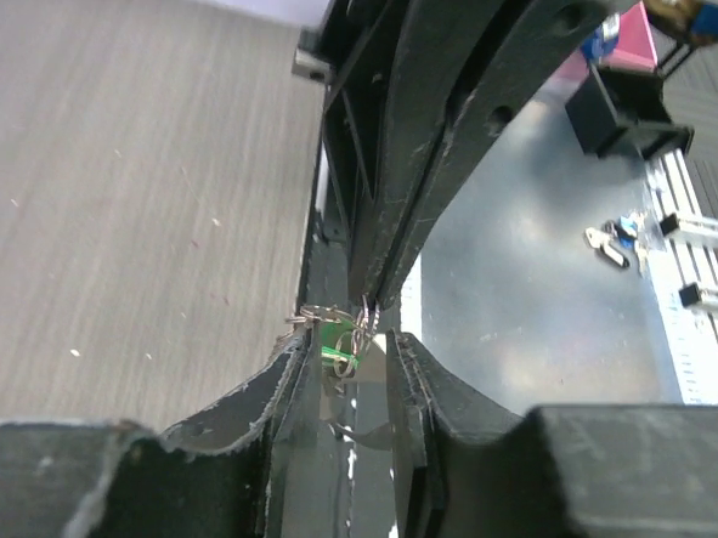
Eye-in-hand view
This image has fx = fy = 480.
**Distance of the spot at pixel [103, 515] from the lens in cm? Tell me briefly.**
Depth: 2.9 cm.

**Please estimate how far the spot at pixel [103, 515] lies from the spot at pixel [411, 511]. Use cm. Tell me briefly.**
7.4 cm or so.

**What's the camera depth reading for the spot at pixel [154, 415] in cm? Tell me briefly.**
The depth is 41.8 cm.

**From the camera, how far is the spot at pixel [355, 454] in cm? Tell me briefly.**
Its depth is about 44.2 cm.

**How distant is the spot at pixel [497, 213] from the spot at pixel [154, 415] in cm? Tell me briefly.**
Around 46.1 cm, point to point.

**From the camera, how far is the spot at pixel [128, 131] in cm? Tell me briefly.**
Maybe 54.5 cm.

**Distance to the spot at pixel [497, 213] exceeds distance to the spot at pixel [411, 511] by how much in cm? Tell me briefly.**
The spot at pixel [497, 213] is 53.1 cm farther back.

